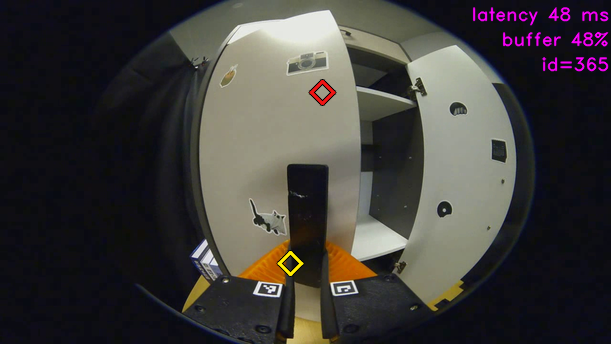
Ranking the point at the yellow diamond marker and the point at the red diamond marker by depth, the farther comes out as the point at the red diamond marker.
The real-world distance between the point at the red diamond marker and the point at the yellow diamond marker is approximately 17 cm.
